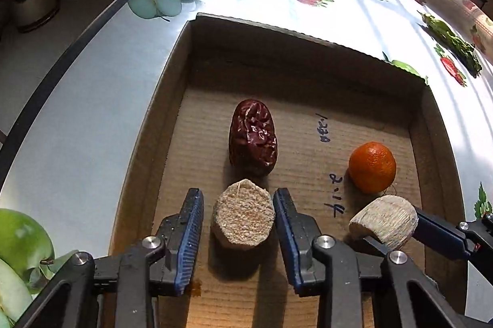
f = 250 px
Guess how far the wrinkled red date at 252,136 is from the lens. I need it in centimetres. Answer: 11.9 cm
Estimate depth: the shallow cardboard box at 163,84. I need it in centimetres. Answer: 12.1 cm
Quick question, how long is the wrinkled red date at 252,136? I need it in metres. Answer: 0.041 m
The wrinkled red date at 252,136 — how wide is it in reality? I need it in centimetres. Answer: 2.4 cm
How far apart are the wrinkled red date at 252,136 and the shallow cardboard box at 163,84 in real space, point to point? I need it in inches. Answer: 2.1 in
